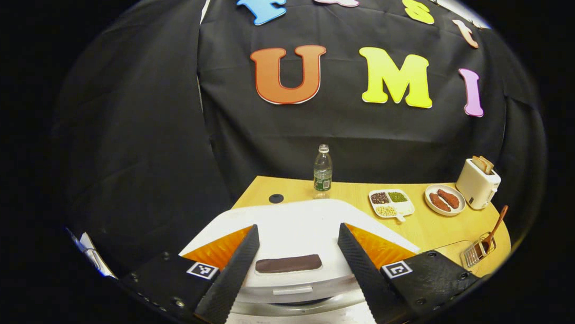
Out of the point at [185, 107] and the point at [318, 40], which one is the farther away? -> the point at [185, 107]
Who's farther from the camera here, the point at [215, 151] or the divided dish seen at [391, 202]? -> the point at [215, 151]
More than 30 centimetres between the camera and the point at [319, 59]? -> yes
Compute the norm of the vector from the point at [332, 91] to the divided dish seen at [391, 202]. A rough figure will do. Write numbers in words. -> fifty-one centimetres
